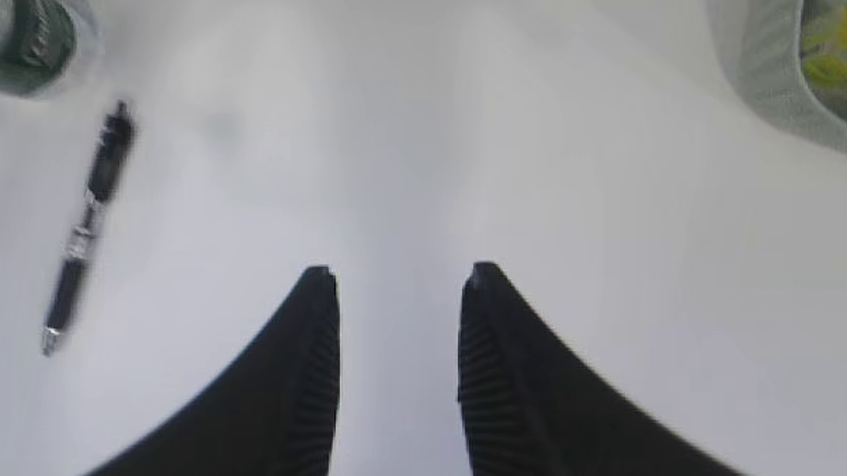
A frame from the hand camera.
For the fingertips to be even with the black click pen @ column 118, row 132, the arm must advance 10 inches.
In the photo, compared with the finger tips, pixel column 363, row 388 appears lower.
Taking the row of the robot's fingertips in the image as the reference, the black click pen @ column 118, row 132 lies above it.
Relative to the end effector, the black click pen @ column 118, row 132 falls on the left.
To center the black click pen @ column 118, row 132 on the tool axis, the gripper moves 6 inches to the left and 3 inches down.
